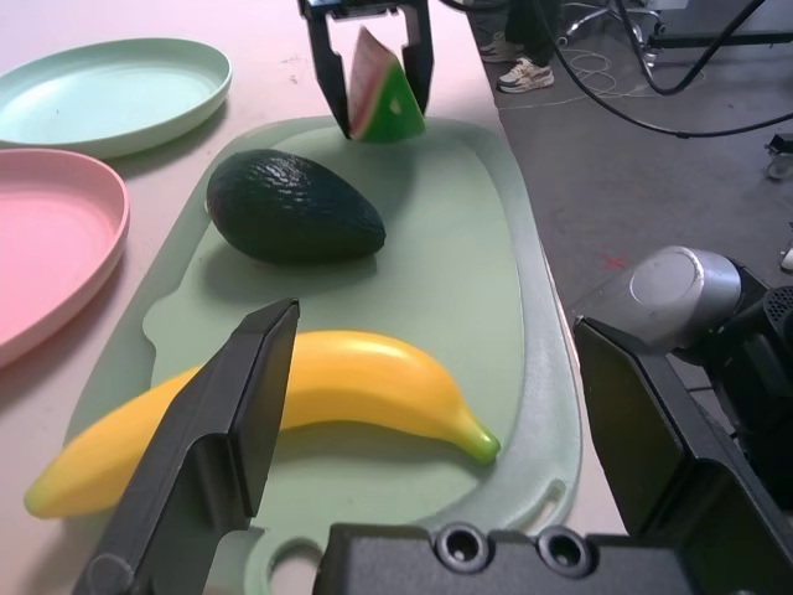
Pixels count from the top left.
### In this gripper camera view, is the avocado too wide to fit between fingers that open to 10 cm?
no

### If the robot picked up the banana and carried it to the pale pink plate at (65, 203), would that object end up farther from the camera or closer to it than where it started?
farther

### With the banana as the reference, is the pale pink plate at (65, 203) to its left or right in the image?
left

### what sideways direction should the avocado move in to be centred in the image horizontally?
right

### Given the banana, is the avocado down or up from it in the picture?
up

